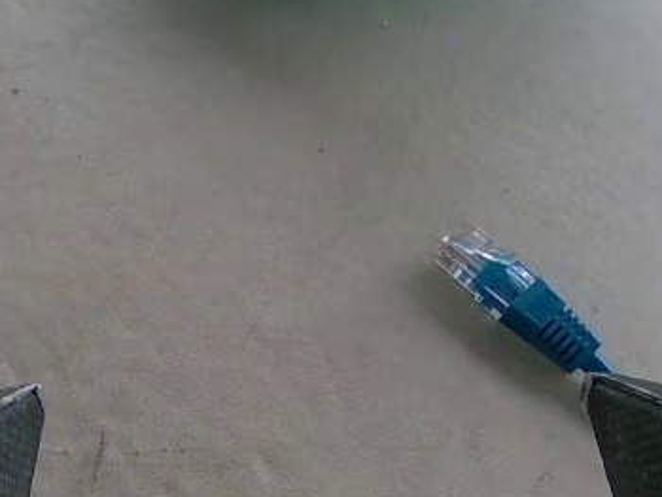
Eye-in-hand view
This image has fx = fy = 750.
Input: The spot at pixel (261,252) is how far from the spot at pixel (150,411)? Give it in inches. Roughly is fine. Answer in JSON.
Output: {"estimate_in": 2}
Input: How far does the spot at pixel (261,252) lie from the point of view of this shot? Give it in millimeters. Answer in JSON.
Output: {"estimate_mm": 176}
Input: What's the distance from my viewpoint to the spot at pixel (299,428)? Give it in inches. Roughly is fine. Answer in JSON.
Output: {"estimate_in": 6}
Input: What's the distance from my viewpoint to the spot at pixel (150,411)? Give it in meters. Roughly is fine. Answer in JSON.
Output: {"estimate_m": 0.15}
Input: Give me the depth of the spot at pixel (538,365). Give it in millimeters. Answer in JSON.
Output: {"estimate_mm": 176}
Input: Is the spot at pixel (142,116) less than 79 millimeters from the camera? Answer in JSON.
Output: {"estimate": false}
